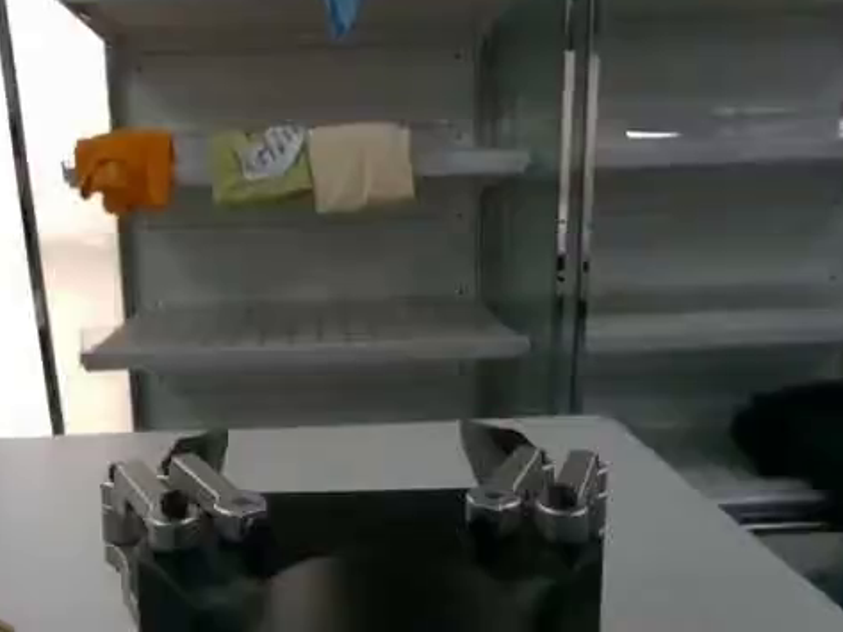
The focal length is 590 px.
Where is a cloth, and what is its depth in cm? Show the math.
Pixel: (357, 153)
Opposite edges: (312, 171), (410, 162)
Size in pixels = √((410 − 312)² + (171 − 162)²) = 98 px
True size ≈ 18.4 cm
Depth = focal length × true size ÷ size in pixels = 590 × 18.4 ÷ 98 = 110.8 cm
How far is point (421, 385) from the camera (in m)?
1.566
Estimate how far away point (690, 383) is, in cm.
155.7
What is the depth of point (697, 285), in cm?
154.1
